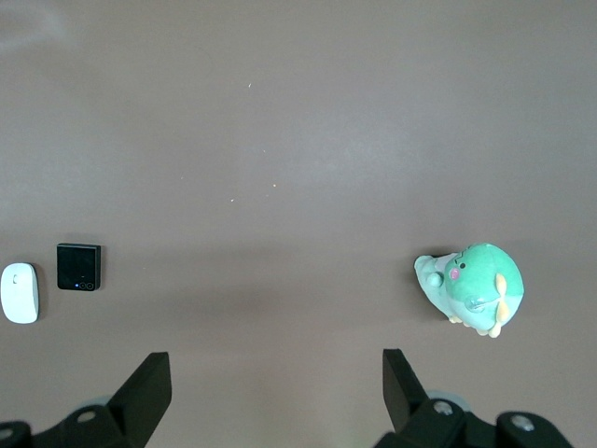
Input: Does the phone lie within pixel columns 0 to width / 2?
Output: yes
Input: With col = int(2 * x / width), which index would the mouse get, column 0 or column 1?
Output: column 0
